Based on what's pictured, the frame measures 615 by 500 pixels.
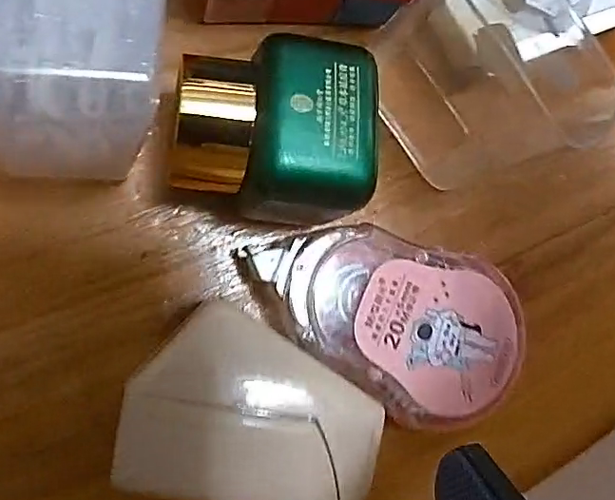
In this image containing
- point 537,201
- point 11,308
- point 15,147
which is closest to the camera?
point 15,147

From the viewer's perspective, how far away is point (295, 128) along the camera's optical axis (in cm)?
10.8

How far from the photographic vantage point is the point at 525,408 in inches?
6.38

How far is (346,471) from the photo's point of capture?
12.0cm

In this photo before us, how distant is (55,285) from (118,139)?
0.152 ft

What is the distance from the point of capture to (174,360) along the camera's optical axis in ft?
0.371

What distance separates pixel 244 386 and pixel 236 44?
8.6cm

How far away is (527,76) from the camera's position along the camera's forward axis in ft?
0.338

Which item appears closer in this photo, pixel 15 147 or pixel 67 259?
pixel 15 147

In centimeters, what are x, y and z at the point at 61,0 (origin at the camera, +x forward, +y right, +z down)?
(7.9, -3.6, -4.0)

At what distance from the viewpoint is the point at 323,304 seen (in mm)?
131

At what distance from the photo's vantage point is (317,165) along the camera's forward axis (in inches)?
4.31

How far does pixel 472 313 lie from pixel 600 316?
0.217ft

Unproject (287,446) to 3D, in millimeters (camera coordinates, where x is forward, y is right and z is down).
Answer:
(117, -3, 41)

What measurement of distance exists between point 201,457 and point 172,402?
0.042 feet

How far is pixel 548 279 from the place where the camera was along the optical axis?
0.168 metres

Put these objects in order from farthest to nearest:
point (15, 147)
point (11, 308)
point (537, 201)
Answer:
point (537, 201)
point (11, 308)
point (15, 147)

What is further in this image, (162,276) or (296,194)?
(162,276)

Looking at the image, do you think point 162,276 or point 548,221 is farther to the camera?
point 548,221

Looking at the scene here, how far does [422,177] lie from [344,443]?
0.074 metres

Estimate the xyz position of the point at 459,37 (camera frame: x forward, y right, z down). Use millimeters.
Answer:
(111, 32, -43)

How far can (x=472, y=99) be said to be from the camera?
0.120 metres

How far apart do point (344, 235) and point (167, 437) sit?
0.061 metres
